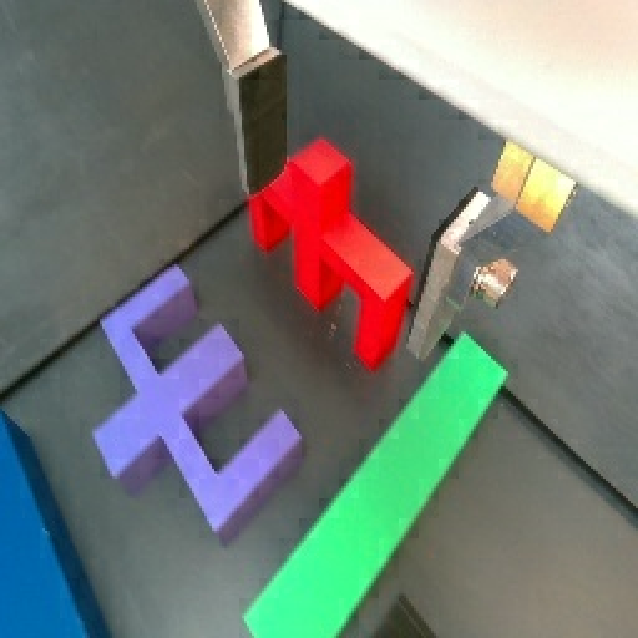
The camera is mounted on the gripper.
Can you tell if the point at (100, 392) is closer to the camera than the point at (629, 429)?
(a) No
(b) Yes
a
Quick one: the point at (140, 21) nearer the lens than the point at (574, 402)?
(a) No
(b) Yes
a
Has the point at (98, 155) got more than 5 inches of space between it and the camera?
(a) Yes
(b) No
a
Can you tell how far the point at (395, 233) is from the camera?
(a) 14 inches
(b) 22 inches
a
